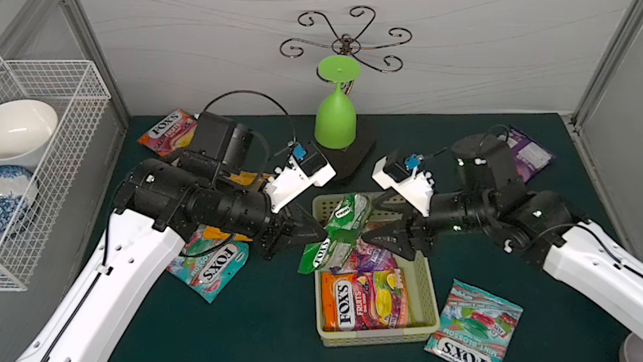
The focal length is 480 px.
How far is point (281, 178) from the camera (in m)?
0.589
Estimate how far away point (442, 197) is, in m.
0.651
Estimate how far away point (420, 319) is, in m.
0.902
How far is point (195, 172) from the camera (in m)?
0.536
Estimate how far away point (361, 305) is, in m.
0.895
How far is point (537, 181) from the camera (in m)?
1.129
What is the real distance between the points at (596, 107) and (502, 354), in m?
0.721
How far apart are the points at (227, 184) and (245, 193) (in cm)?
2.4
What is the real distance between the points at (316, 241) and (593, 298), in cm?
33.6
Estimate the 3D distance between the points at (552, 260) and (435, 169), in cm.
17.9
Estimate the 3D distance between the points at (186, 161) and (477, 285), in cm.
64.1
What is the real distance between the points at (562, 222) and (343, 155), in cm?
66.5
